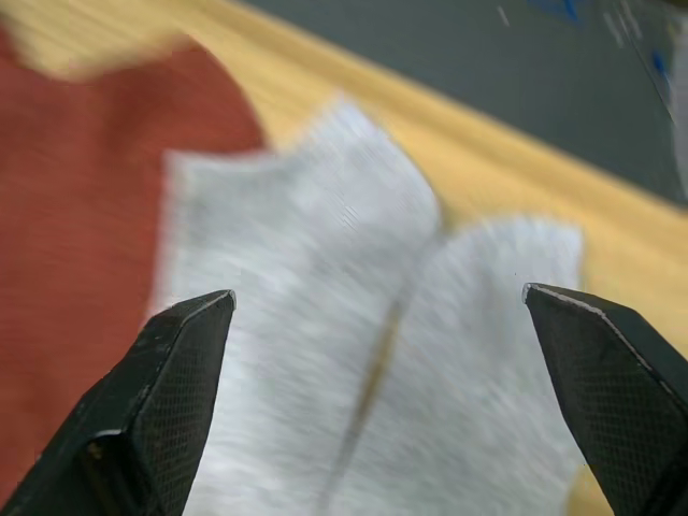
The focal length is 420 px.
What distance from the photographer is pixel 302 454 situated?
0.141 metres

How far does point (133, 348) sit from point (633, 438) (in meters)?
0.083

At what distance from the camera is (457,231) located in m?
0.153

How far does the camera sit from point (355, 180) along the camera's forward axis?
150 mm

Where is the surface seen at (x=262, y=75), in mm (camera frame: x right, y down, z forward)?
(-30, -66, 153)

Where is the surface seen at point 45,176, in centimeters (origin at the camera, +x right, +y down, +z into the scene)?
(-10.4, -2.7, 14.4)

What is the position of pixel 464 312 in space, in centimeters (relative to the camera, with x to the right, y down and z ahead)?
(4.3, 2.0, 14.9)

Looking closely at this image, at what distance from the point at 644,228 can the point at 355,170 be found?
0.373 ft

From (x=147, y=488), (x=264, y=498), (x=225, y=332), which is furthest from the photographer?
(x=264, y=498)

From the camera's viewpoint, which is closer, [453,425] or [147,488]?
[147,488]

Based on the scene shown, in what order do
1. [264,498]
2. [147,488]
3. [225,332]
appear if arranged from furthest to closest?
1. [264,498]
2. [225,332]
3. [147,488]

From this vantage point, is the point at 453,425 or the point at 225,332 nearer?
the point at 225,332

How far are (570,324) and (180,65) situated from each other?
5.83 inches

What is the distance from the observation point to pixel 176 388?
0.229ft

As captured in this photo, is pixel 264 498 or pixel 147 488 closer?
pixel 147 488

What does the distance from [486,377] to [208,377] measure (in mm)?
101

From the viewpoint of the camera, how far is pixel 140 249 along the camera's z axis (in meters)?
0.143

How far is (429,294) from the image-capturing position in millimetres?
149

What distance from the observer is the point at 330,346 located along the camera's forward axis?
0.467ft

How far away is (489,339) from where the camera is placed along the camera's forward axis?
0.488ft

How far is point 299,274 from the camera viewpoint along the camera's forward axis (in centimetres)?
14.4

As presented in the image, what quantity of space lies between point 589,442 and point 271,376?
9.4cm

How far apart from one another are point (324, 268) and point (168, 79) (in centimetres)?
8.8
